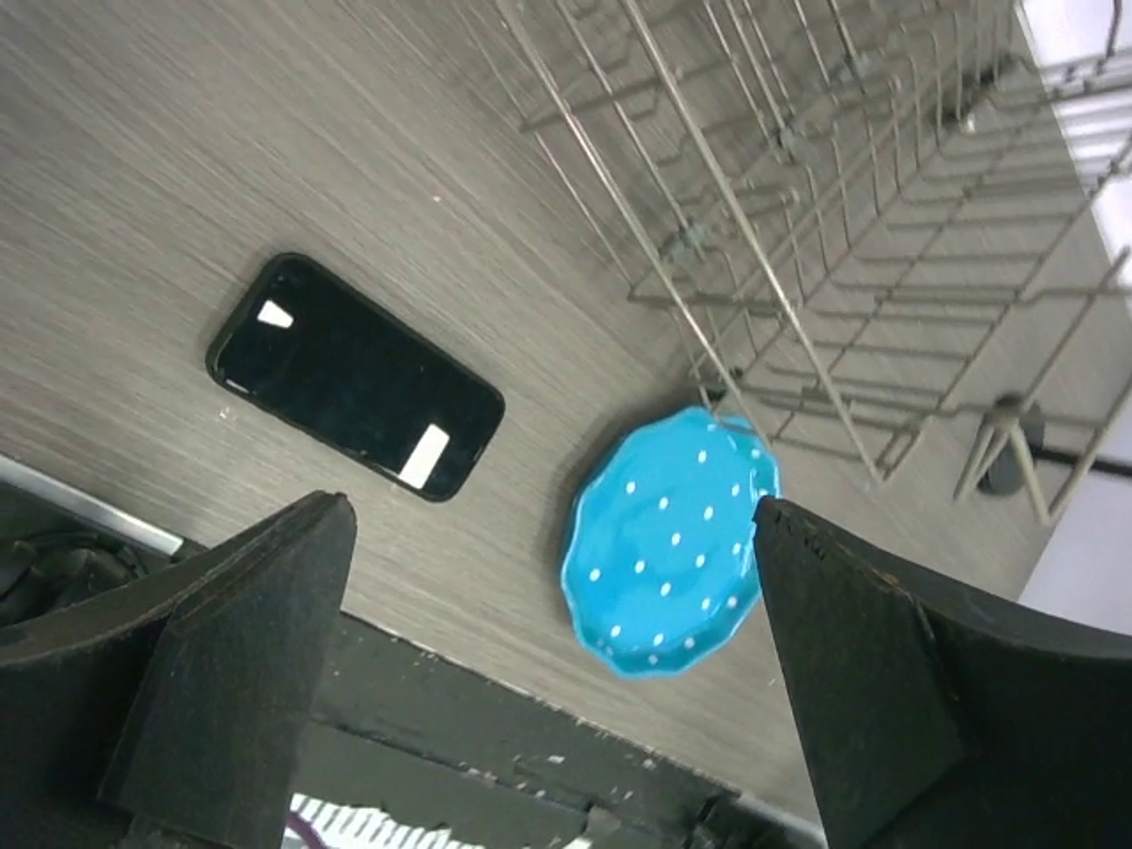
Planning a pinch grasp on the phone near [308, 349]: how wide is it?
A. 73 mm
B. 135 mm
A
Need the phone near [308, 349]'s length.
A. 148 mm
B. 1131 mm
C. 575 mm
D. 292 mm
A
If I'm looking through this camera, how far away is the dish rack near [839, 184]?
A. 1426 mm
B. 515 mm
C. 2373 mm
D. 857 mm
B
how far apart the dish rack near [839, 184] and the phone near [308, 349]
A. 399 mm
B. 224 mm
A
